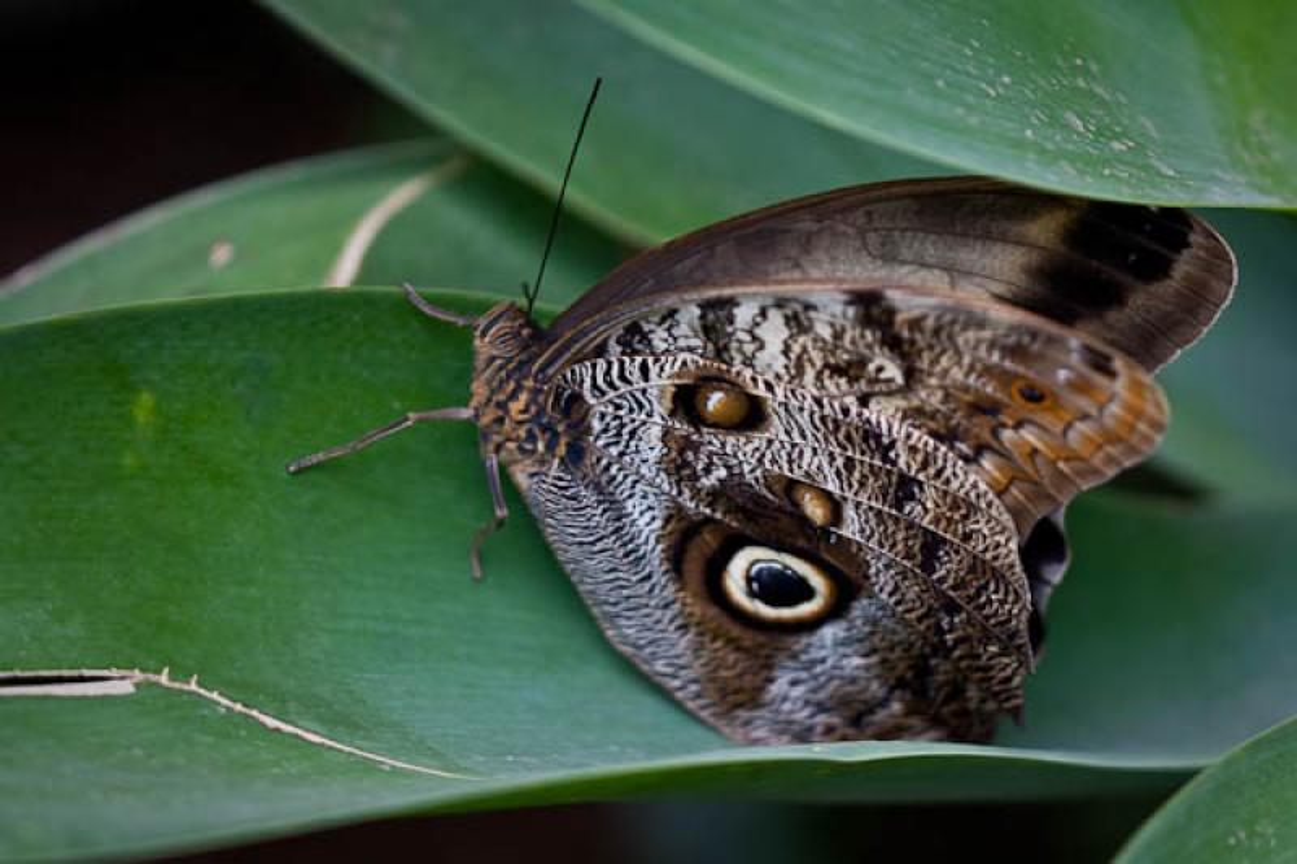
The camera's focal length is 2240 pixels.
Could you estimate how far the owl butterfly at (x=845, y=438) is from the camera?
(a) 17.3 inches (b) 8.7 inches
Answer: b
What's the depth to the spot at pixel (x=1082, y=310)?
(a) 1.1 inches (b) 2.1 inches (c) 8.4 inches (d) 4.3 inches
Answer: c
What's the range from the camera to the spot at pixel (x=1168, y=600)?
(a) 9.6 inches (b) 6.4 inches (c) 4.3 inches
Answer: a
distance from camera to the spot at pixel (x=1004, y=553)?
(a) 5.5 inches (b) 8.6 inches
Answer: b
So how far away from us is the spot at pixel (x=240, y=420) in this picture?
(a) 8.3 inches (b) 18.1 inches
Answer: a
Measure the owl butterfly at (x=845, y=438) to the spot at pixel (x=1168, y=600), straight line.
(a) 3.9 inches (b) 1.9 inches
Answer: b
